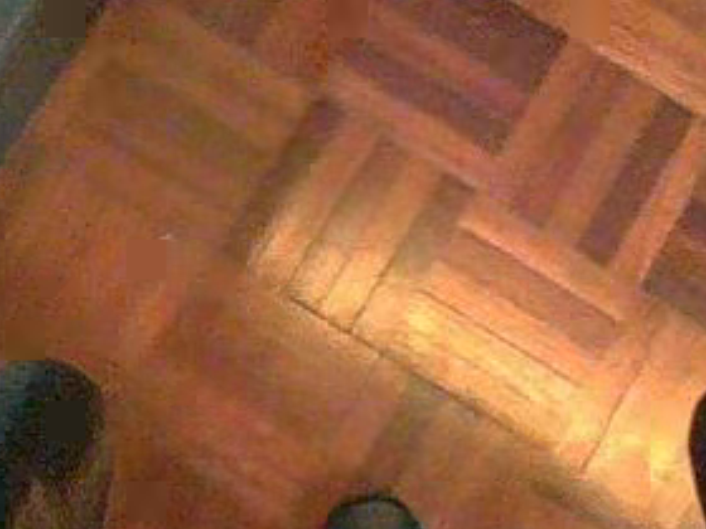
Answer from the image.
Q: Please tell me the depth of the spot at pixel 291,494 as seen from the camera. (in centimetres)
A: 61.8
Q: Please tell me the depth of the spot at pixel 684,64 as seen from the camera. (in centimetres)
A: 69.0
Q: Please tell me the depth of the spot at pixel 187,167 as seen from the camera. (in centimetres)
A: 64.9
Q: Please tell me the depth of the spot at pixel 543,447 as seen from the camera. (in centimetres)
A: 63.7
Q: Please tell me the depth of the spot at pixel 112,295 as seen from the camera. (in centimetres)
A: 63.0
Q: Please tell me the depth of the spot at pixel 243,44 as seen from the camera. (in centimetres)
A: 66.5
